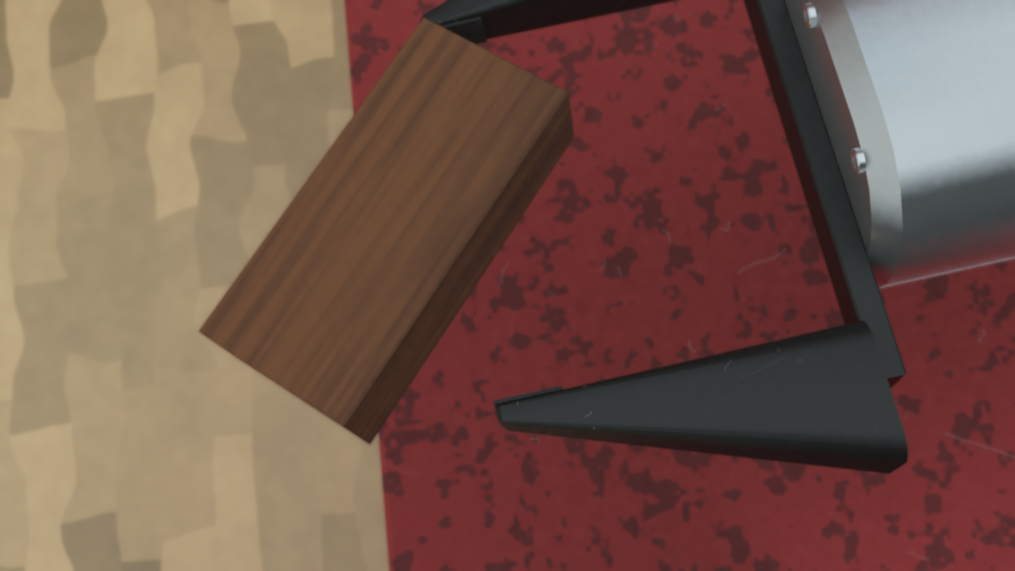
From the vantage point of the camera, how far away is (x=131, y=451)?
103.1 cm

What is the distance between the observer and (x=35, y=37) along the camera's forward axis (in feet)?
3.660

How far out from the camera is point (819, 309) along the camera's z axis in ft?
1.166

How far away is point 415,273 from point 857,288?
9.2 centimetres

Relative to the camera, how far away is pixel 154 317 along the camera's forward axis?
3.467 ft

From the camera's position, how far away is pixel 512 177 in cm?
23.5

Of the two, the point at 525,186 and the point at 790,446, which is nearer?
the point at 790,446

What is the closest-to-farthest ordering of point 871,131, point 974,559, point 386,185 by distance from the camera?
point 871,131, point 386,185, point 974,559

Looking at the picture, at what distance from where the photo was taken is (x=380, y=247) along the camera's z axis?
0.232m

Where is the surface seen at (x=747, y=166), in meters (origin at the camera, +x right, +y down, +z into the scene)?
(0.081, -0.040, 0.365)

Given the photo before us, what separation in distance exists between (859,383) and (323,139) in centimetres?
93.2

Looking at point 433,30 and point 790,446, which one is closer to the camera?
point 790,446

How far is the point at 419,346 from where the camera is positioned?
0.782 feet

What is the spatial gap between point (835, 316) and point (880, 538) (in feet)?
0.234

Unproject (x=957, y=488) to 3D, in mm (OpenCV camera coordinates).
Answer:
(142, 64, 344)

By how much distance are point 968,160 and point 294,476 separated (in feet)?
2.920

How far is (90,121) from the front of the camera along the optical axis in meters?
1.097

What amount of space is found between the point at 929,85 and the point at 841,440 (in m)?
0.071

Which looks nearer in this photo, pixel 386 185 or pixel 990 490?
pixel 386 185

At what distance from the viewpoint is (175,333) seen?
41.47 inches

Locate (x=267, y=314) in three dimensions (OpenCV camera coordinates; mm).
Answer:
(-51, 6, 231)

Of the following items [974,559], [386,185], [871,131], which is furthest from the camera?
[974,559]

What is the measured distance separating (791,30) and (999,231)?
2.49 inches
